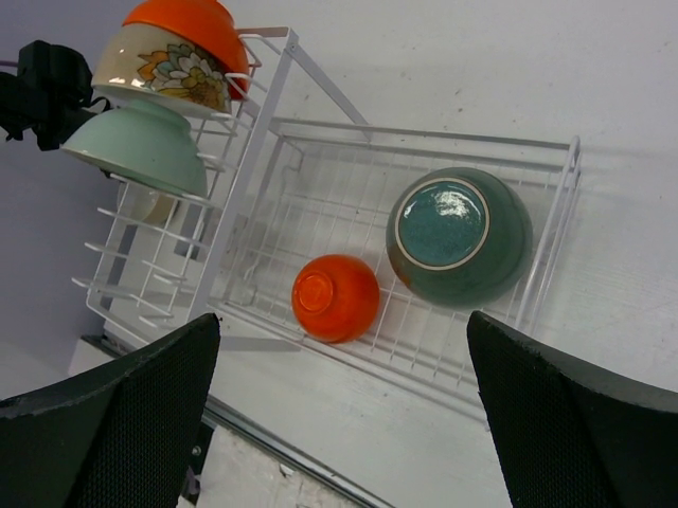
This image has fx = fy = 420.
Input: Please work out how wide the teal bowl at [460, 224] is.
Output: 14.6cm.
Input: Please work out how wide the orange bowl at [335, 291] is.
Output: 10.2cm.
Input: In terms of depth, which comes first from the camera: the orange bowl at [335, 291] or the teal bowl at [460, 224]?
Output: The teal bowl.
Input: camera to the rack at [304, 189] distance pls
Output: 63.9cm.
